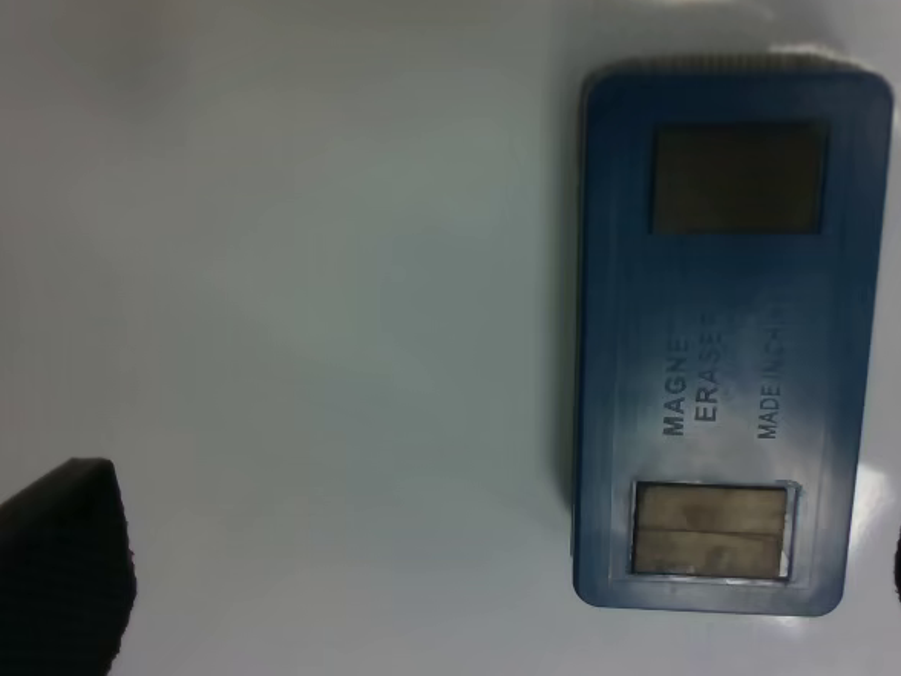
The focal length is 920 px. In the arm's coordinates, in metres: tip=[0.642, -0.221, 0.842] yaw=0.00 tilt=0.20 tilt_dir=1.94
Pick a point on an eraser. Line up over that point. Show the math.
Eraser: pixel (728, 339)
Spot straight below the gripper: (535, 376)
Offset right in the image ≈ 0.037 m
Offset up in the image ≈ 0.013 m
Image right, in the arm's axes = (cos(yaw), sin(yaw)) = (cos(0.00), sin(0.00)) = (1.000, 0.000)
Image up, in the arm's axes = (-sin(yaw), cos(yaw)) = (0.000, 1.000)
Move = offset right × image right + offset up × image up = 0.037 × (1.000, 0.000) + 0.013 × (0.000, 1.000) = (0.037, 0.013) m
Goal = tip + move = (0.642, -0.221) + (0.037, 0.013) = (0.679, -0.208) m
Distance to move = √(0.037² + 0.013²) = 0.039 m
Lined up to begin with (within 0.02 m)? 0.039 ≥ 0.02, so no
